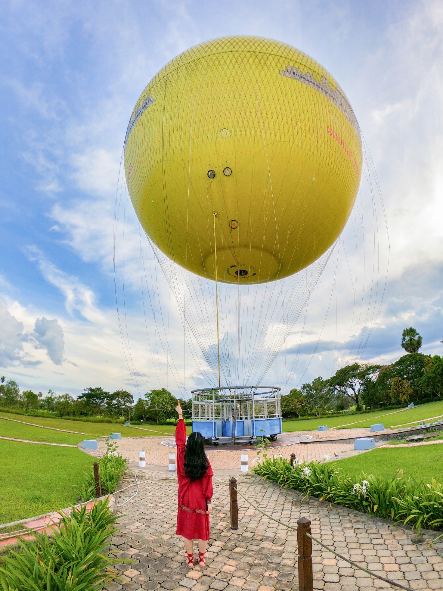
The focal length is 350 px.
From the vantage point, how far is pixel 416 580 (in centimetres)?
396

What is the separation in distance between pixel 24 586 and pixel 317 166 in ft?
33.0

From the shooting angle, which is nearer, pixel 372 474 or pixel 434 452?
pixel 372 474

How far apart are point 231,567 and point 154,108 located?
10650 mm

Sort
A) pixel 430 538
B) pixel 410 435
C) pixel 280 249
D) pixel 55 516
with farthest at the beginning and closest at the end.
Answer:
pixel 410 435 → pixel 280 249 → pixel 55 516 → pixel 430 538

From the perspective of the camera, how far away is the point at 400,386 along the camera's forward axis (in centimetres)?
4203

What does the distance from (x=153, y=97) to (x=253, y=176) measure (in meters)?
3.94

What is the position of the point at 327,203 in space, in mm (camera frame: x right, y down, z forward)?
(3274, -2840, 10750)

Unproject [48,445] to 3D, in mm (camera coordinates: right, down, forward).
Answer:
(-7297, 6339, 14927)

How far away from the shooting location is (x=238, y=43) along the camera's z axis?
9456 mm

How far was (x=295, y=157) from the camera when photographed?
9307 millimetres

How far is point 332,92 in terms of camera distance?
10.3 m

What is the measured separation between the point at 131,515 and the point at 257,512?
2.46 meters

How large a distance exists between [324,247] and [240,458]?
29.1 ft

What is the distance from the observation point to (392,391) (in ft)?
138

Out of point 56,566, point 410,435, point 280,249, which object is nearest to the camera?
point 56,566

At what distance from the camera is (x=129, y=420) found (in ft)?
140

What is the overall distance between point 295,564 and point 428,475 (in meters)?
4.05

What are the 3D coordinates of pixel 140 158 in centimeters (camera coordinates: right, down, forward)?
(-249, -422, 1077)

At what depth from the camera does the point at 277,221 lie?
10478 mm

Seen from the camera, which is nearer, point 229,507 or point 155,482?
point 229,507

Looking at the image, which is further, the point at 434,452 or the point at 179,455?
the point at 434,452

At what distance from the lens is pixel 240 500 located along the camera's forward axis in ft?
25.6
